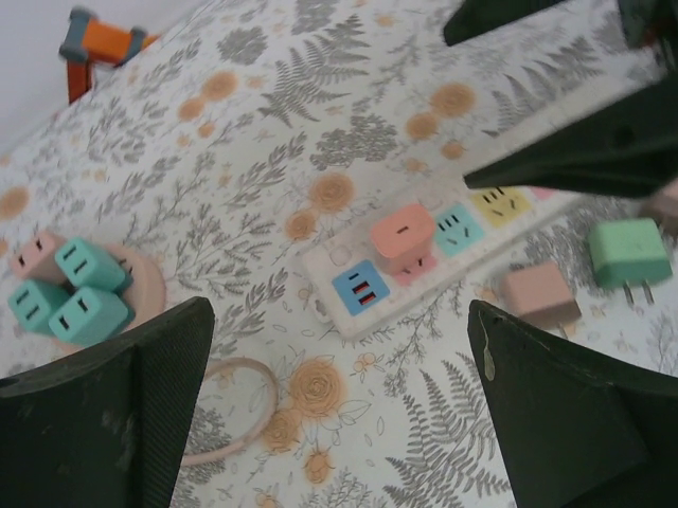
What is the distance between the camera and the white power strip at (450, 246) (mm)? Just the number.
315
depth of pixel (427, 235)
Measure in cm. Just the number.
27.5
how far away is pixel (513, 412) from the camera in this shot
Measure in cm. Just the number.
10.8
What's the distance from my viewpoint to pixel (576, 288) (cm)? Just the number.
31.5
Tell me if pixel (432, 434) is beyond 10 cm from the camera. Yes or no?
Yes.
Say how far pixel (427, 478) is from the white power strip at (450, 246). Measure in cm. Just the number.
16.8
